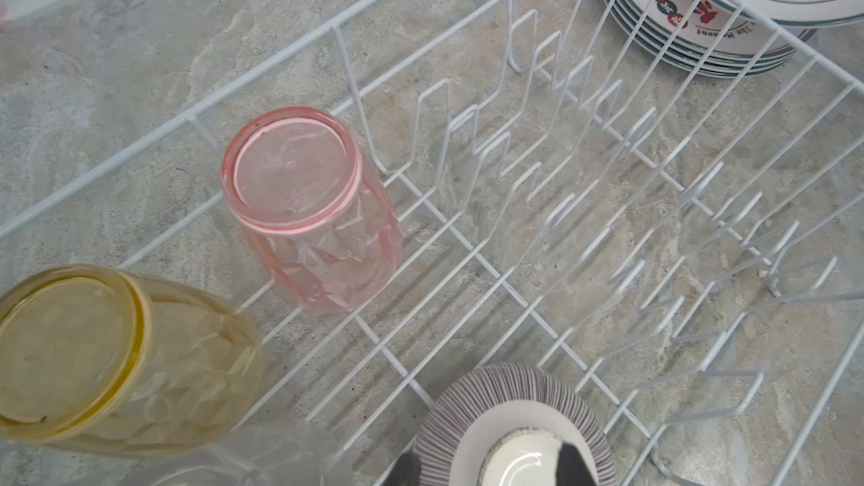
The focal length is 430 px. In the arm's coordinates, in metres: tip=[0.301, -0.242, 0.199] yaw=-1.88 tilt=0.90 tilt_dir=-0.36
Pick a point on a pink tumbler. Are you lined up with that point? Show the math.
Pink tumbler: pixel (303, 188)
Spot straight below the gripper: (460, 457)
Gap right in the picture ~ -0.074 m
Gap up in the picture ~ 0.103 m
Picture right, in the arm's axes = (cos(yaw), sin(yaw)) = (cos(-1.88), sin(-1.88)) = (-0.304, -0.953)
Picture up, in the arm's axes = (-sin(yaw), cos(yaw)) = (0.953, -0.304)
Move = gap right * picture right + gap up * picture up = -0.074 * (-0.304, -0.953) + 0.103 * (0.953, -0.304) = (0.121, 0.039) m
New position = tip + move = (0.301, -0.242) + (0.121, 0.039) = (0.422, -0.203) m
Distance to move = sqrt(0.121**2 + 0.039**2) = 0.127 m
Lined up (within 0.02 m)? 0.127 >= 0.02, so no
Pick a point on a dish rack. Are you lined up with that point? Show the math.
Dish rack: pixel (734, 250)
Spot straight below the gripper: (460, 457)
Gap right in the picture ~ 0.211 m
Gap up in the picture ~ 0.128 m
Picture right, in the arm's axes = (cos(yaw), sin(yaw)) = (cos(-1.88), sin(-1.88)) = (-0.304, -0.953)
Picture up, in the arm's axes = (-sin(yaw), cos(yaw)) = (0.953, -0.304)
Move = gap right * picture right + gap up * picture up = 0.211 * (-0.304, -0.953) + 0.128 * (0.953, -0.304) = (0.058, -0.240) m
New position = tip + move = (0.301, -0.242) + (0.058, -0.240) = (0.359, -0.482) m
Distance to move = sqrt(0.058**2 + (-0.240)**2) = 0.247 m
Lined up (within 0.02 m)? 0.247 >= 0.02, so no
